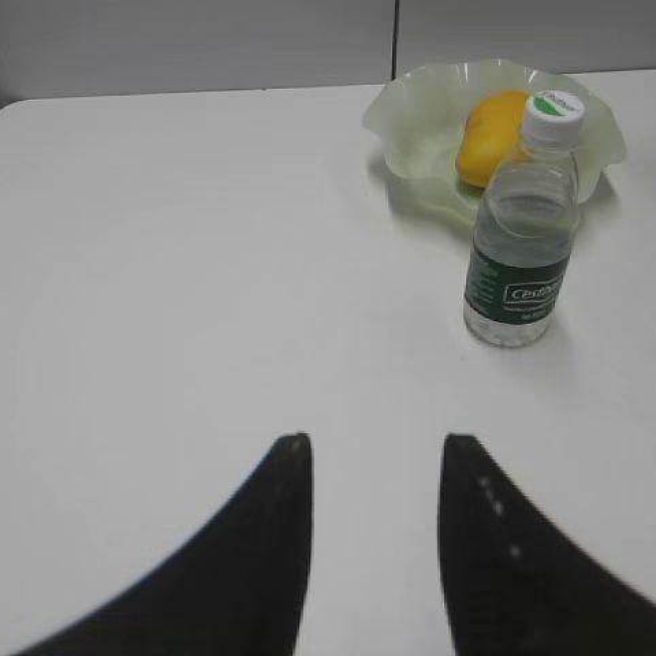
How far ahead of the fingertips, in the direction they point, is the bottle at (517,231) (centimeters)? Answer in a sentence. Measured along the approach axis, the fingertips are short of the bottle at (517,231) by 28.2 centimeters.
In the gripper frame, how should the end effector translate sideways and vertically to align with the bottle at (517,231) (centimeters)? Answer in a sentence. It's 8.7 centimeters right and 2.5 centimeters down in the gripper's frame.
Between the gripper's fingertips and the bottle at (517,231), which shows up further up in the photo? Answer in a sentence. The bottle at (517,231) is further up in the photo.
